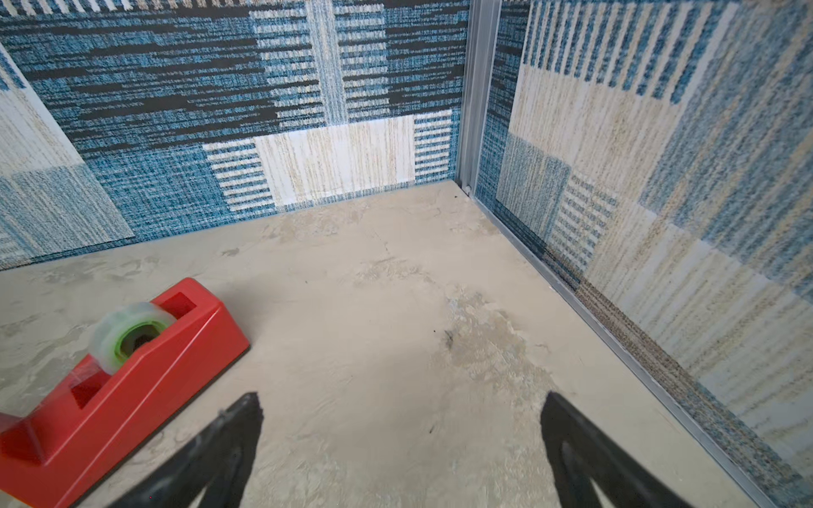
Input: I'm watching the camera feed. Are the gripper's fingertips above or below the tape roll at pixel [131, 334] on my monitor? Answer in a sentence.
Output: The gripper's fingertips appear below the tape roll at pixel [131, 334] in the image.
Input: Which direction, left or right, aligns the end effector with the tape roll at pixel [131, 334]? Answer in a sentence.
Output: Relative to the gripper, the tape roll at pixel [131, 334] is on the left.
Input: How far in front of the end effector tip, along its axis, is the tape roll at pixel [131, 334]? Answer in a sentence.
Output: Along the tool axis, the tape roll at pixel [131, 334] sits beyond the tool tip by 0.10 meters.
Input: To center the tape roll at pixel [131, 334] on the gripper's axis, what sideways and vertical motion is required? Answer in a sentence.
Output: The in-plane displacement from the gripper axis to the tape roll at pixel [131, 334] amounts to 0.20 meters to the left and 0.06 meters down.
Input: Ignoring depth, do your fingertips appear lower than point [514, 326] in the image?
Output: Yes.
